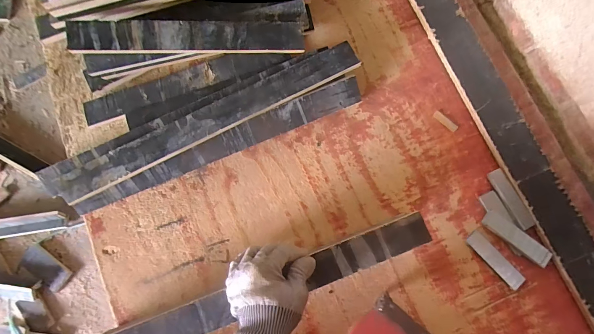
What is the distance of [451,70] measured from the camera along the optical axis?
540 mm

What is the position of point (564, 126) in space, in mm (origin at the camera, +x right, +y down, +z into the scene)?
(485, -73, 548)

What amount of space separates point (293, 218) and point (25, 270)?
1.231 m

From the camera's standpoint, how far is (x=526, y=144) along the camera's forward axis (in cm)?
51.2

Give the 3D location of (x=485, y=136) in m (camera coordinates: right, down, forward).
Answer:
(0.326, -0.053, 0.522)

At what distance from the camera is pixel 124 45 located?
0.495m

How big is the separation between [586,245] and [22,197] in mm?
1776

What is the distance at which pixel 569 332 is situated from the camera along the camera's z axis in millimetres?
477

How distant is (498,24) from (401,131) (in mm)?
304

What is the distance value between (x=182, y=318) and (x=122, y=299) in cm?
13.9

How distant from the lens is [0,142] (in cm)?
125.9

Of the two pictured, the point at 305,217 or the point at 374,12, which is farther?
the point at 374,12

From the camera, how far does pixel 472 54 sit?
1.788 ft

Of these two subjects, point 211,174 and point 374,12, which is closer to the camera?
point 211,174

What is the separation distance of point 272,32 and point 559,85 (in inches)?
20.33

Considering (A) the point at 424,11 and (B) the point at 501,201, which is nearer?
(B) the point at 501,201

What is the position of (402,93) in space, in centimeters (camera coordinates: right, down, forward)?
(19.0, -13.3, 54.4)

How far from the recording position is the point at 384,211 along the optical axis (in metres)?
0.507

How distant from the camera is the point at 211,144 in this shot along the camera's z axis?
0.502m

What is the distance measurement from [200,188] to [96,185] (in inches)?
6.13

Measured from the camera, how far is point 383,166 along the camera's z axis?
1.708 feet
